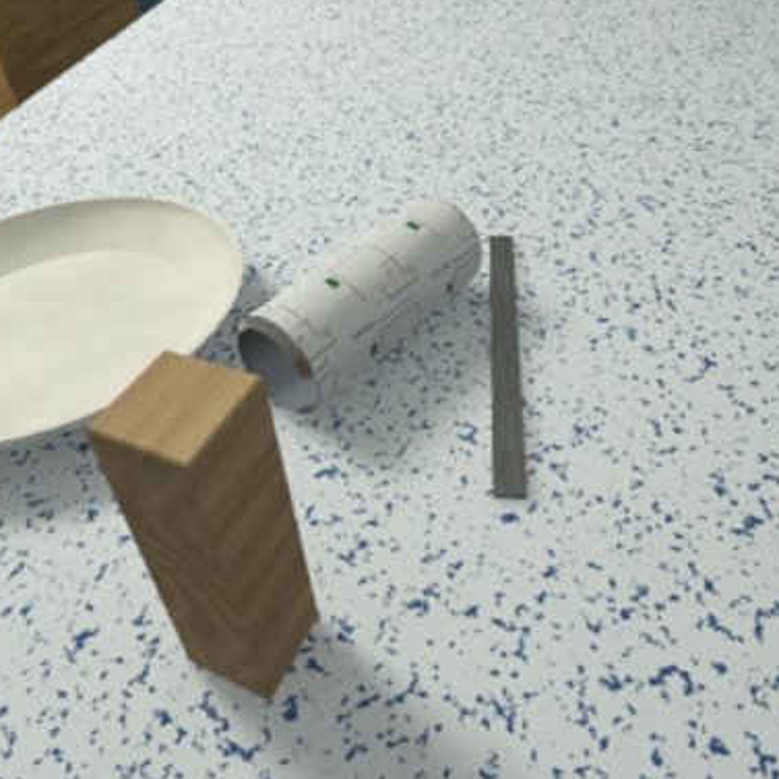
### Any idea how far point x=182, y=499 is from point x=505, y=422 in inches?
7.2 inches.

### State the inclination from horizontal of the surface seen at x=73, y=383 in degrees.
0 deg.

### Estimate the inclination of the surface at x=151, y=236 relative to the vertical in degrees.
54 deg.

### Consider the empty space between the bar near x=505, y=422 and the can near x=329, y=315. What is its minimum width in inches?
0.4 inches.

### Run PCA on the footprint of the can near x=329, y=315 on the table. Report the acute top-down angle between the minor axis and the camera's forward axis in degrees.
50 deg.

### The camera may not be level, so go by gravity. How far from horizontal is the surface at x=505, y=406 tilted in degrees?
0 deg.

